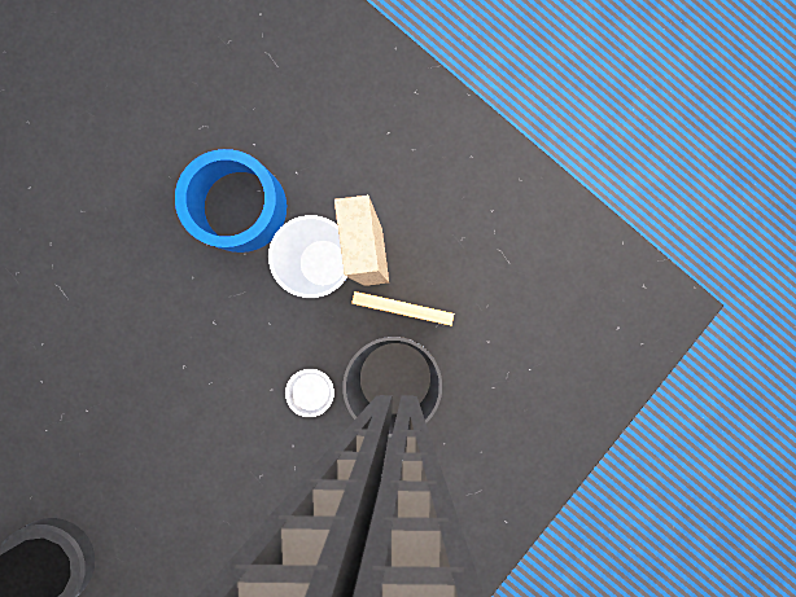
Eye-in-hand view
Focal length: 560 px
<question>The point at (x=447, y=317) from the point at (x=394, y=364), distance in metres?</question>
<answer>0.079</answer>
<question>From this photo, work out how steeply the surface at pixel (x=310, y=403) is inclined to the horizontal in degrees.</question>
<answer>3</answer>
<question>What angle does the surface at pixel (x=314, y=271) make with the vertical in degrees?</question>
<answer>90</answer>
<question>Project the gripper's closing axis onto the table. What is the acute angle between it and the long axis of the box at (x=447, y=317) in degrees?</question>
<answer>12</answer>
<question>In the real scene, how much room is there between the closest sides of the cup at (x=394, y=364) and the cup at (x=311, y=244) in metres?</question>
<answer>0.059</answer>
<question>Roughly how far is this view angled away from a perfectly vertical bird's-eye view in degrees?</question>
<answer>2</answer>
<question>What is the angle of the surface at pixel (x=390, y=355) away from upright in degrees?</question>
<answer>90</answer>
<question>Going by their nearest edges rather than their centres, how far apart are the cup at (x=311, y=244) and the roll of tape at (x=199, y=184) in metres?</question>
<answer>0.023</answer>
